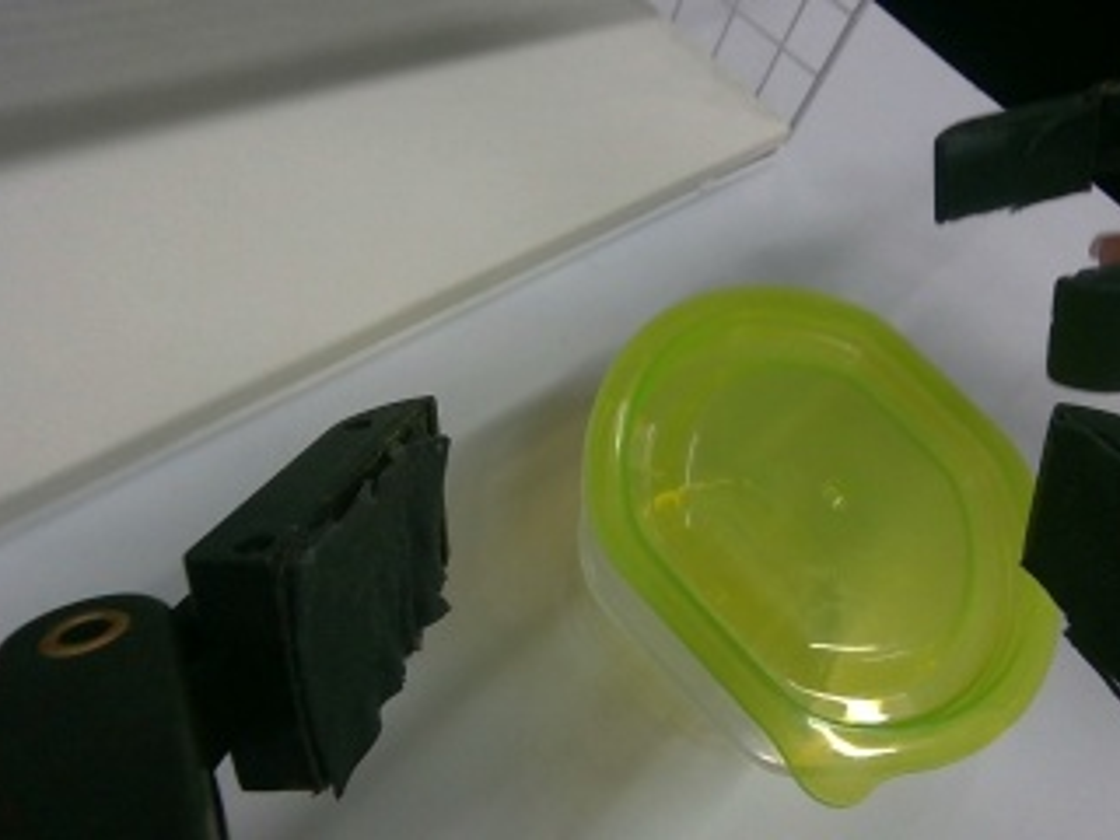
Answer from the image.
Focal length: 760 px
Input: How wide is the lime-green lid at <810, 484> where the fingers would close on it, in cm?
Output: The physical width of the lime-green lid at <810, 484> comes out to 10.1 cm.
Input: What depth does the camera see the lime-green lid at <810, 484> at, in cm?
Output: The camera sees the lime-green lid at <810, 484> at a depth of 15.9 cm.
